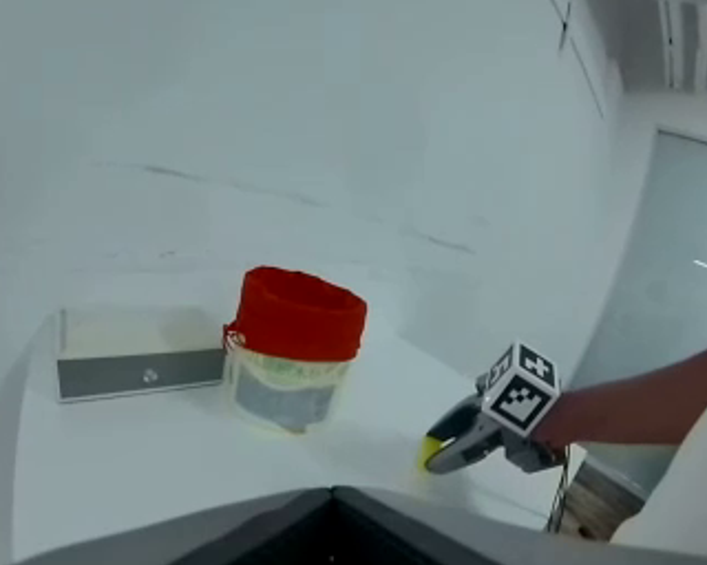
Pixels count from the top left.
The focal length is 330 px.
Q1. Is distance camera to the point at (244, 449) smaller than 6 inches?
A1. no

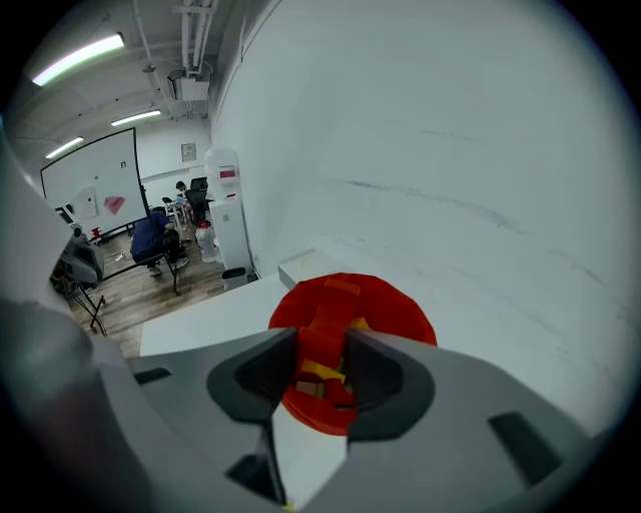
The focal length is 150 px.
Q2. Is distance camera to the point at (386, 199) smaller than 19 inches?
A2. yes

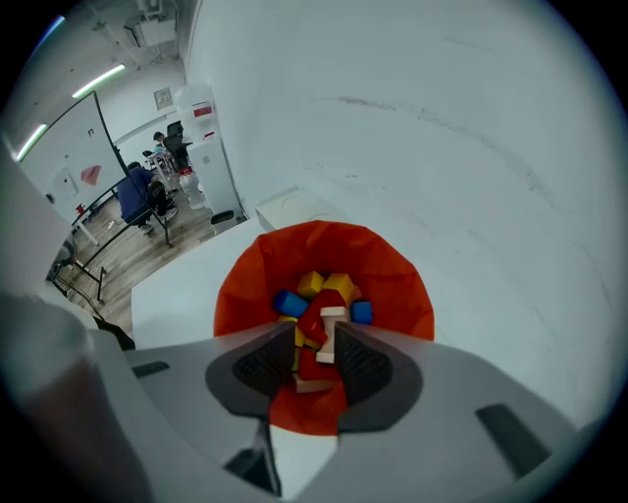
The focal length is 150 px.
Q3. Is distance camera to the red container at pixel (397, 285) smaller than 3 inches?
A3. no

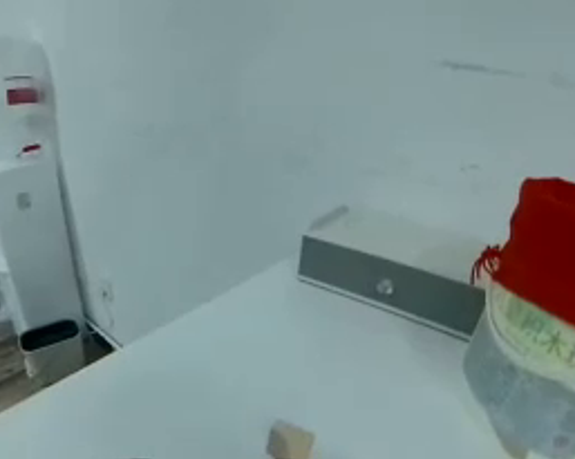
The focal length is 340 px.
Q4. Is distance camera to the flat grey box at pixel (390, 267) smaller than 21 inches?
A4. yes

